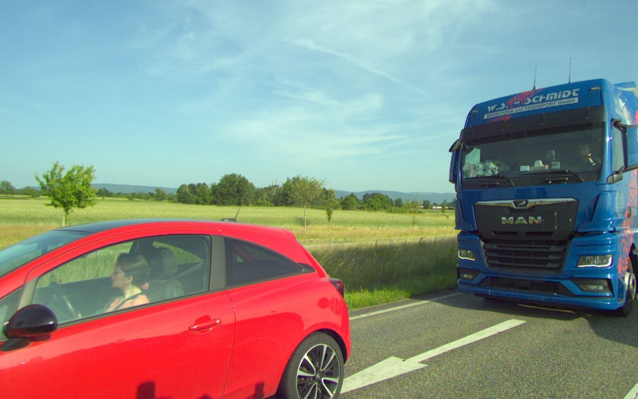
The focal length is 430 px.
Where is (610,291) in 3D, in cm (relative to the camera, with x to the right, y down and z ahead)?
(420, 128, 636)

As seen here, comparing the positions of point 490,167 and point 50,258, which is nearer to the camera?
point 50,258

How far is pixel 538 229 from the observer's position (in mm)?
7059

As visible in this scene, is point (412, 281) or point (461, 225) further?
point (412, 281)

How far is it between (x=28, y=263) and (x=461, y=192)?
23.3ft

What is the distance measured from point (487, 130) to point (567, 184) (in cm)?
160

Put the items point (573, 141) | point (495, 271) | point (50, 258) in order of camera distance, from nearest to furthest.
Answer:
point (50, 258) → point (495, 271) → point (573, 141)

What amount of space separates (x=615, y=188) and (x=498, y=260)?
6.33 ft

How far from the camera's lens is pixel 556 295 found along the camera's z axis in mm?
6706

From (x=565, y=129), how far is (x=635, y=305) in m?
3.15

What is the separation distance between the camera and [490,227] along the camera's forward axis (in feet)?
24.4

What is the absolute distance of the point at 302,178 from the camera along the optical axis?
32.8m

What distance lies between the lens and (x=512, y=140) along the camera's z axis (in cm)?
870

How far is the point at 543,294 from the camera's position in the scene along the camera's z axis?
6804mm

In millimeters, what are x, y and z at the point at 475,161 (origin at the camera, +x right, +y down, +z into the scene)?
(2794, -643, 7878)

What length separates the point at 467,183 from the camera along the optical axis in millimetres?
7800

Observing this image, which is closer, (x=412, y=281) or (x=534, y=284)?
(x=534, y=284)

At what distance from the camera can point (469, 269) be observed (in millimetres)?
7648

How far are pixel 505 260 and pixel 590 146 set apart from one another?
2281 mm

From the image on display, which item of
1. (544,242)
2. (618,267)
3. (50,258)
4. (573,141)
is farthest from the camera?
(573,141)

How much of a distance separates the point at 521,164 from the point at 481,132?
4.67ft

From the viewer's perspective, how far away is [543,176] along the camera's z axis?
22.8 feet

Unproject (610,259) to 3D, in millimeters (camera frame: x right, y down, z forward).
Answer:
(4224, 844, 6420)
